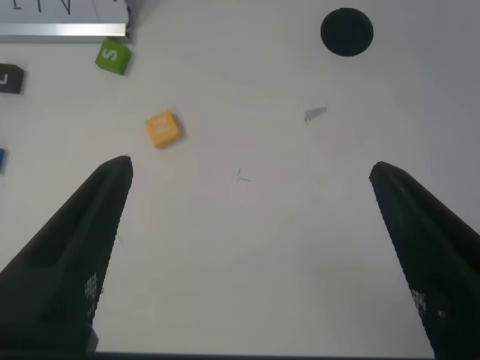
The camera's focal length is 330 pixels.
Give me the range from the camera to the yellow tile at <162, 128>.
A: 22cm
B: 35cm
B
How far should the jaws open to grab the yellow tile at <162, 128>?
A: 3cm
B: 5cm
A
